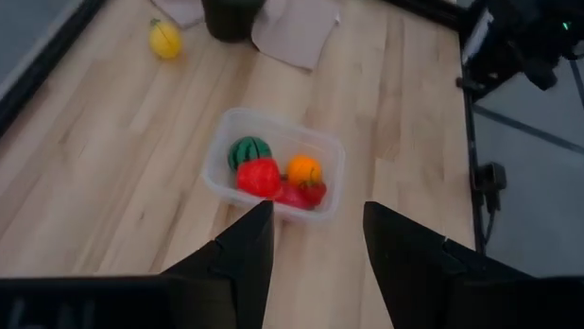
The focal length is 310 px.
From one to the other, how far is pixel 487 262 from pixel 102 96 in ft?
1.713

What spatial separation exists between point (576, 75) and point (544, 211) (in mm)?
1483

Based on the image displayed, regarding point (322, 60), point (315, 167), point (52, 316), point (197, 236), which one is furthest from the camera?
point (322, 60)

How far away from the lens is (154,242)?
394mm

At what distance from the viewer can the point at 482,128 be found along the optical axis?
1.908m

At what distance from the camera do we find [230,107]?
50.5cm

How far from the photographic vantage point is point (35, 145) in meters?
0.403

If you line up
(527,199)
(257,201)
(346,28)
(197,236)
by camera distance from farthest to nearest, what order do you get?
(527,199)
(346,28)
(197,236)
(257,201)

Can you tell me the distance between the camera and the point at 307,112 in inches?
21.34

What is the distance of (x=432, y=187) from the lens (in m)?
0.548

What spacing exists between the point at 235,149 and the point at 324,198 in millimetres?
140

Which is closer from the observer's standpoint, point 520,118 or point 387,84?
point 387,84

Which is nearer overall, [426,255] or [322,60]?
[426,255]

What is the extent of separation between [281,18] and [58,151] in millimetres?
446

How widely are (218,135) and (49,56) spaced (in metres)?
0.295

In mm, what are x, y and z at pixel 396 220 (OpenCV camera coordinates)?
(29, 16, 86)

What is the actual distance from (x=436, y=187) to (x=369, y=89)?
8.84 inches

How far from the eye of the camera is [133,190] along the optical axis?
41.3 cm

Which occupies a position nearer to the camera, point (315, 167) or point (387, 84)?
point (315, 167)

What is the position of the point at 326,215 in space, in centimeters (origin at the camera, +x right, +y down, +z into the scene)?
(4.3, 6.3, 38.2)

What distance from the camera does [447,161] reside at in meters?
0.584

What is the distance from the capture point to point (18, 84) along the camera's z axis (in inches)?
16.32

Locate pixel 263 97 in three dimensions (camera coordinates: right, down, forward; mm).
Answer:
(-50, -115, 530)
